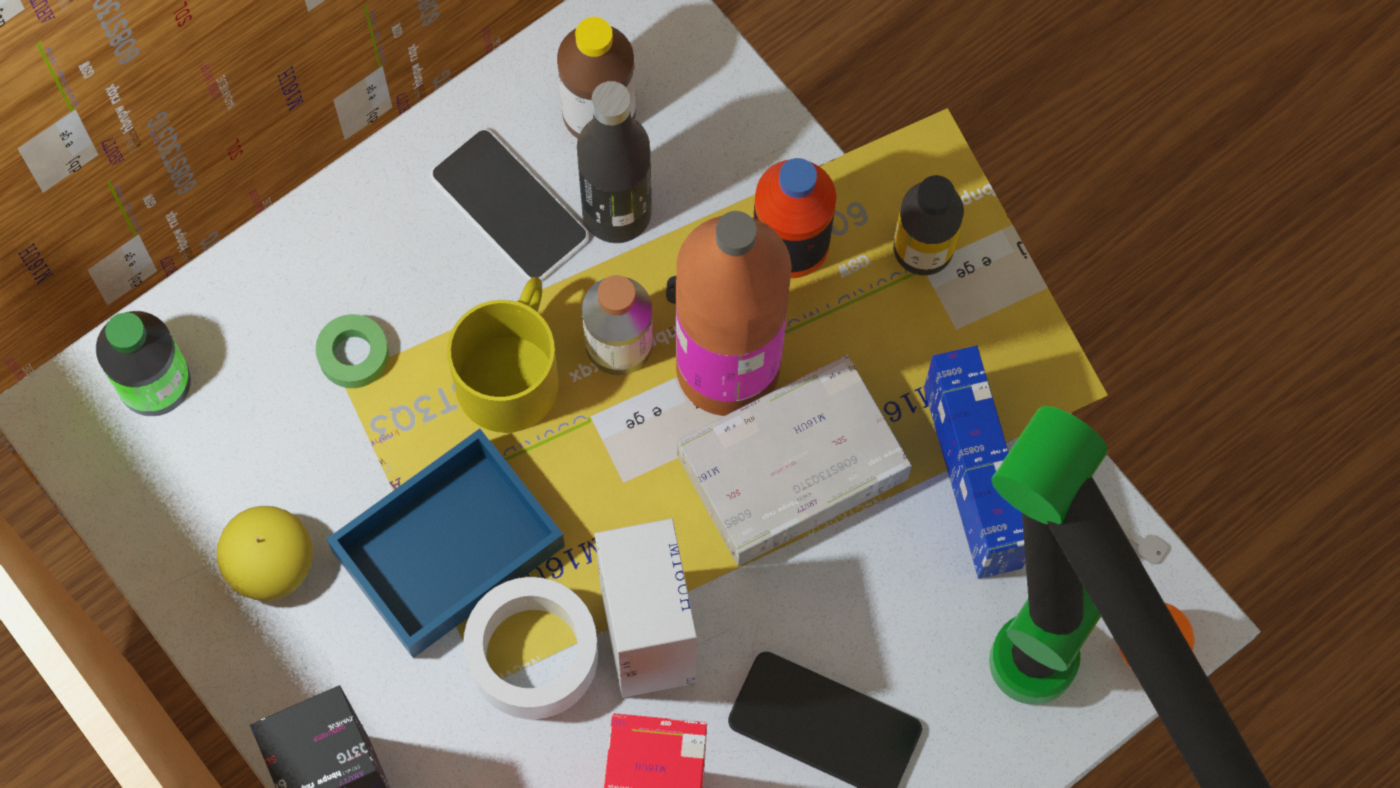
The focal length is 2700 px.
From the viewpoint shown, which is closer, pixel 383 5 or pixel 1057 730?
pixel 1057 730

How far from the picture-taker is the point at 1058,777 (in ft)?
7.130

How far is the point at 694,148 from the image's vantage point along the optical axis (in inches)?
92.27

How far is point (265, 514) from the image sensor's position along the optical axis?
7.117ft

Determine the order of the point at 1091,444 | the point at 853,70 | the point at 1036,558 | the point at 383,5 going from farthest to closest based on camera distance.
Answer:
1. the point at 853,70
2. the point at 383,5
3. the point at 1036,558
4. the point at 1091,444

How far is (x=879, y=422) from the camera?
2220mm

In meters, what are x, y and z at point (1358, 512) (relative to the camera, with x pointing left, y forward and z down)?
(-0.778, 3.186, 0.140)

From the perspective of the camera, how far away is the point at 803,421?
87.41 inches

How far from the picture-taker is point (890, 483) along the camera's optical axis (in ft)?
7.317

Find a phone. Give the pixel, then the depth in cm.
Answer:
(824,723), 217.7 cm

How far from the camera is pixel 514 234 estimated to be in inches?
90.87

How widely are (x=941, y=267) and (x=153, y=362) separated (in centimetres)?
66.4

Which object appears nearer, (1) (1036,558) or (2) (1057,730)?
(1) (1036,558)

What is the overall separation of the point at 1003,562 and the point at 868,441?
0.148 metres

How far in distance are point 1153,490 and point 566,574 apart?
45.93 inches

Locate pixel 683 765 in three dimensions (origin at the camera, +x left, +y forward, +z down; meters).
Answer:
(0.012, 1.971, 0.271)

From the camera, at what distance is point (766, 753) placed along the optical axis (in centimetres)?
217.7

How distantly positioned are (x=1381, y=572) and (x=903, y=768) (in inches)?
46.69
